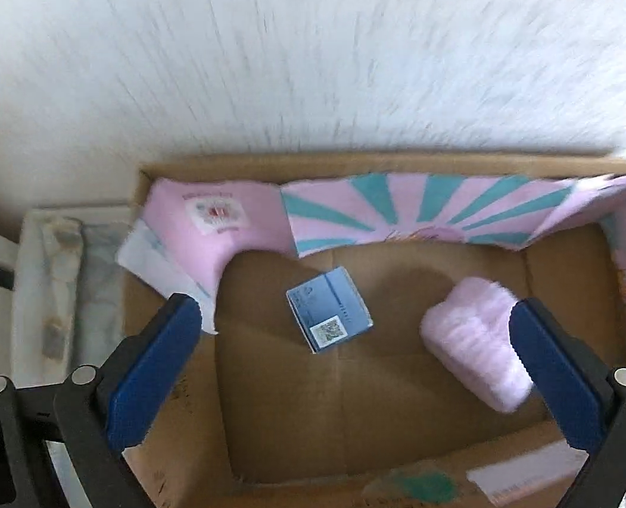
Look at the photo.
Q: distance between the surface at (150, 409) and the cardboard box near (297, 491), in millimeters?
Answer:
162 mm
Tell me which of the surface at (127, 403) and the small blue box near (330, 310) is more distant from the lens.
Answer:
the small blue box near (330, 310)
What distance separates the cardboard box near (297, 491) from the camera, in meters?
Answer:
0.196 m
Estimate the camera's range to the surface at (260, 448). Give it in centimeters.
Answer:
21.1 cm
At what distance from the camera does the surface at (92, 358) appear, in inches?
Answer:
9.2 in
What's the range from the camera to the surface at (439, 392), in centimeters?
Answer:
21.3 cm
